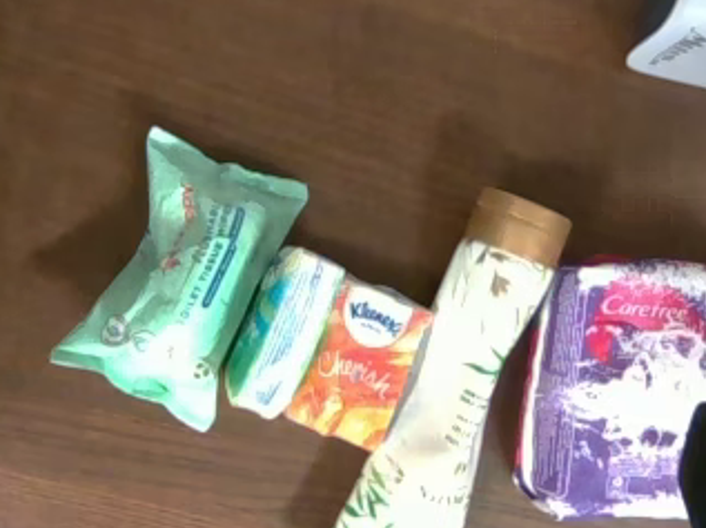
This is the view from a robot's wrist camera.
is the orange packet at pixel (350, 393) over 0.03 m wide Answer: yes
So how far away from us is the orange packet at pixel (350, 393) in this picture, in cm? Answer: 34.7
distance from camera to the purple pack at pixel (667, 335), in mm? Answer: 335
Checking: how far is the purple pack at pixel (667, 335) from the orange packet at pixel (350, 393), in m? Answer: 0.150
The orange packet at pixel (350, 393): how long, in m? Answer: 0.075
